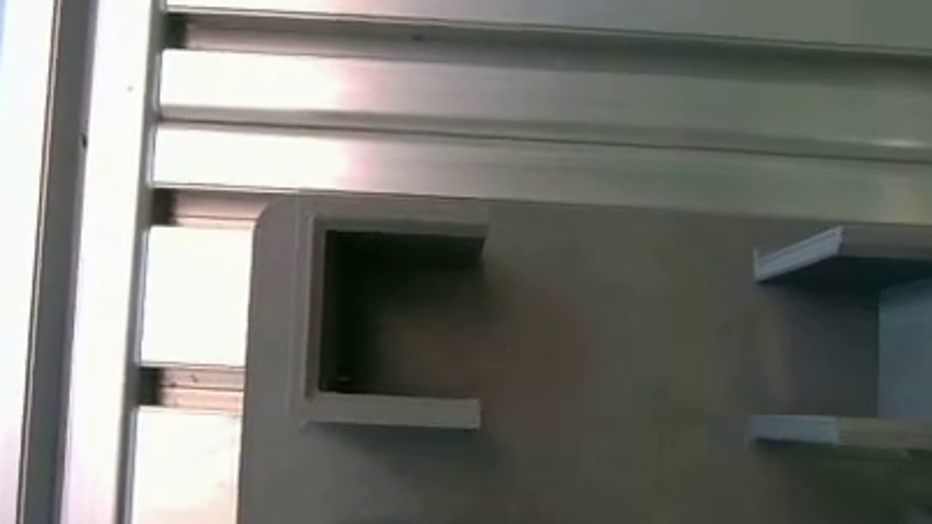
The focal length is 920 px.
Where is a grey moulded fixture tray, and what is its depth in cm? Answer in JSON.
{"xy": [898, 323], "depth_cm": 18.8}
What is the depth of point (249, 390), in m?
0.197
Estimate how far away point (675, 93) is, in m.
0.206
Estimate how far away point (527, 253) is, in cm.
19.8
